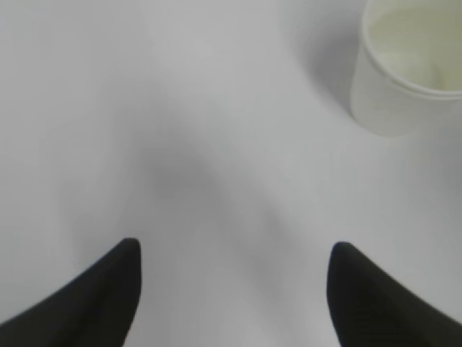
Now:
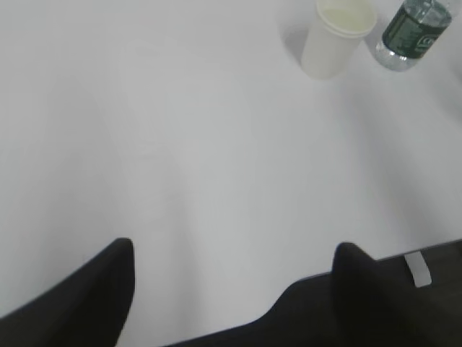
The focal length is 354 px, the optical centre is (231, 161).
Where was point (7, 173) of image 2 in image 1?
out of view
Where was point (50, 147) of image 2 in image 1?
out of view
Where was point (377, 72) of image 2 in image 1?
out of view
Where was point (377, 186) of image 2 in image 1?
out of view
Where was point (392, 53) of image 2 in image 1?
out of view
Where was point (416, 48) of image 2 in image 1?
out of view
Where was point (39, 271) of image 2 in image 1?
out of view
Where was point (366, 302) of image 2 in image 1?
on the gripper
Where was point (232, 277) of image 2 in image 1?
out of view
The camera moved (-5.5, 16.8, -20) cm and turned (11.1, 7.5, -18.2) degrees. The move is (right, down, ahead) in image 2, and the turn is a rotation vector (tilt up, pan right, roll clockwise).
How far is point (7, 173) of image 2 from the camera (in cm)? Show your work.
Same point in image 1: out of view, so can't triangulate
Depth by eye ≈ 33.8 cm
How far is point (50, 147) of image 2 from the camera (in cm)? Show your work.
Same point in image 1: out of view, so can't triangulate
Depth by eye ≈ 35.7 cm
